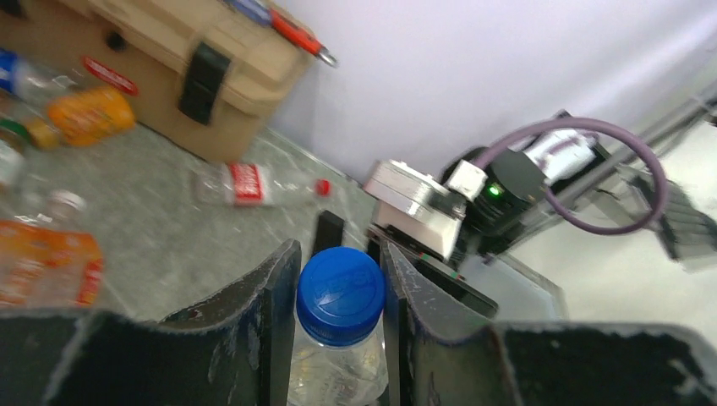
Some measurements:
<question>Tell me the distance from the viewpoint to the point at (210, 263). Round it.</question>
<answer>50 cm</answer>
<question>Check whether the point at (437, 317) lies at a greater depth than the point at (172, 263).</question>
<answer>no</answer>
<question>Is it the point at (550, 299) or the point at (206, 40) that's closer to the camera?</question>
<answer>the point at (206, 40)</answer>
<question>Q: distance between the point at (133, 224) and the point at (206, 40)? Round it.</question>
<answer>26 cm</answer>
<question>I'd like the distance from the camera to the point at (155, 228). Round it.</question>
<answer>49 cm</answer>
<question>Depth of the point at (133, 224) from the viewer? Round it.</question>
<answer>48 cm</answer>
